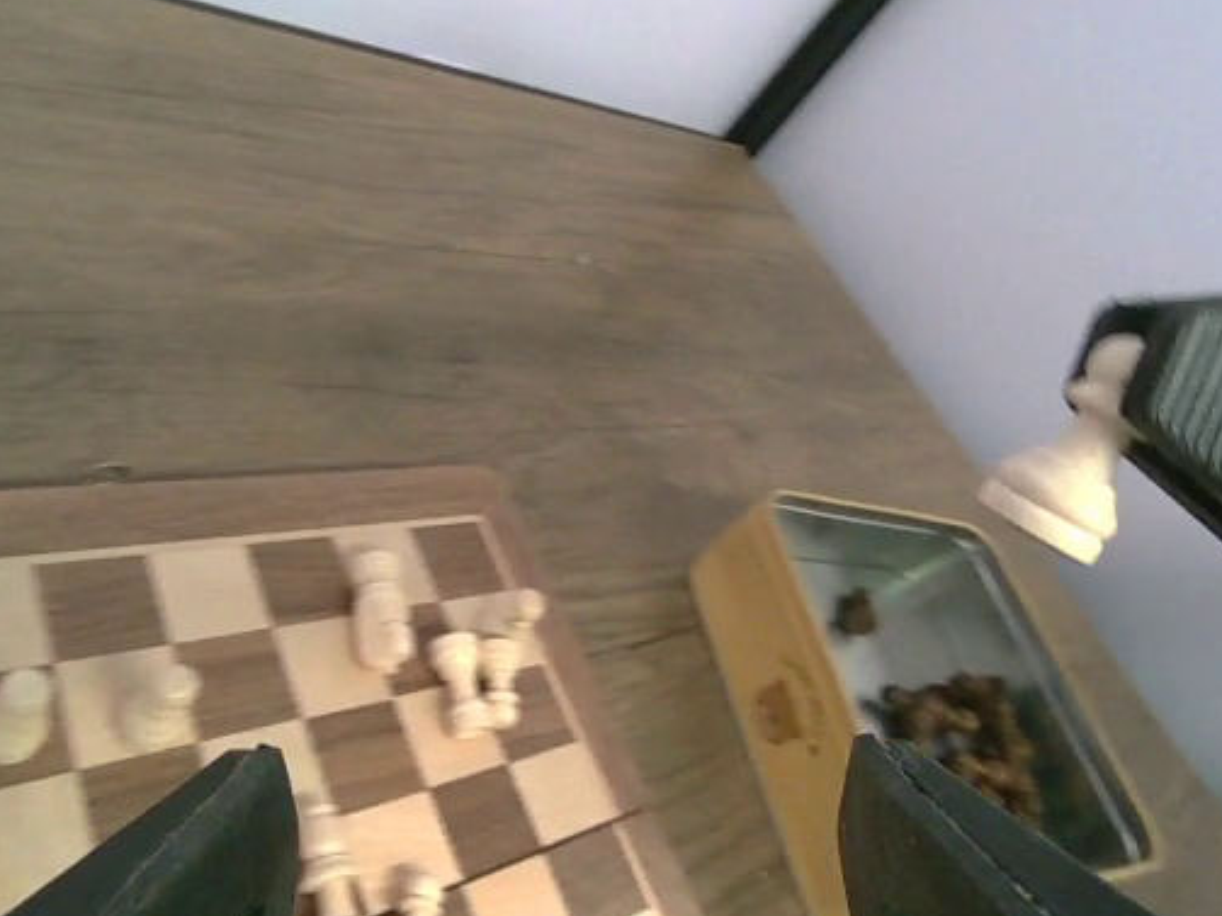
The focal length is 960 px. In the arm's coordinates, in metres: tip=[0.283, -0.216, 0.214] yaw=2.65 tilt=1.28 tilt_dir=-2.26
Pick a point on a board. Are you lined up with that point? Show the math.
Board: at (93, 586)
Going straight down, the gripper lands: below the image
Offset right in the image ≈ -0.046 m
Offset up in the image ≈ 0.120 m
Image right, in the arm's axes = (cos(yaw), sin(yaw)) = (cos(2.65), sin(2.65)) = (-0.882, 0.472)
Image up, in the arm's axes = (-sin(yaw), cos(yaw)) = (-0.472, -0.882)
Move = offset right · image right + offset up · image up = -0.046 · (-0.882, 0.472) + 0.120 · (-0.472, -0.882) = (-0.016, -0.128) m
New position = tip + move = (0.283, -0.216) + (-0.016, -0.128) = (0.267, -0.344) m
Distance to move = √((-0.016)² + (-0.128)²) = 0.129 m
Lined up (within 0.02 m)? 0.129 ≥ 0.02, so no
